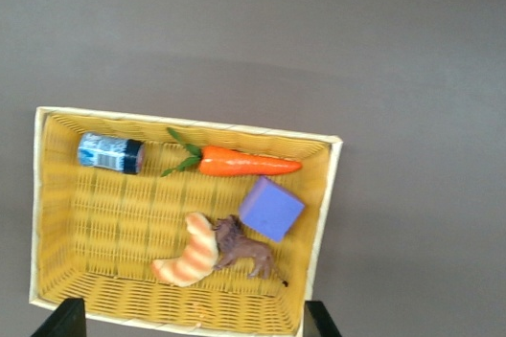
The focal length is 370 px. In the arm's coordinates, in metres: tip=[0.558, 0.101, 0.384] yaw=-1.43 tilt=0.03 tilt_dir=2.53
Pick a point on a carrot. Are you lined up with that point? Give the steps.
Carrot: at (218, 162)
Spot straight below the gripper: (219, 178)
Gap right in the picture ≈ 0.001 m
Gap up in the picture ≈ 0.027 m
Picture right, in the arm's axes = (cos(yaw), sin(yaw)) = (cos(-1.43), sin(-1.43)) = (0.140, -0.990)
Picture up, in the arm's axes = (-sin(yaw), cos(yaw)) = (0.990, 0.140)
Move = gap right × picture right + gap up × picture up = 0.001 × (0.140, -0.990) + 0.027 × (0.990, 0.140) = (0.027, 0.003) m
Target = tip + move = (0.558, 0.101) + (0.027, 0.003) = (0.585, 0.104) m
Distance to move = √(0.027² + 0.003²) = 0.027 m
Lined up (within 0.02 m)? 0.027 ≥ 0.02, so no
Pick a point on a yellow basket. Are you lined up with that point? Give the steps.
Yellow basket: at (103, 222)
Spot straight below the gripper: (219, 178)
Gap right in the picture ≈ -0.174 m
Gap up in the picture ≈ -0.066 m
Picture right, in the arm's axes = (cos(yaw), sin(yaw)) = (cos(-1.43), sin(-1.43)) = (0.140, -0.990)
Picture up, in the arm's axes = (-sin(yaw), cos(yaw)) = (0.990, 0.140)
Move = gap right × picture right + gap up × picture up = -0.174 × (0.140, -0.990) + (-0.066) × (0.990, 0.140) = (-0.090, 0.163) m
Target = tip + move = (0.558, 0.101) + (-0.090, 0.163) = (0.468, 0.264) m
Distance to move = √((-0.090)² + 0.163²) = 0.186 m
Lined up (within 0.02 m)? 0.186 ≥ 0.02, so no
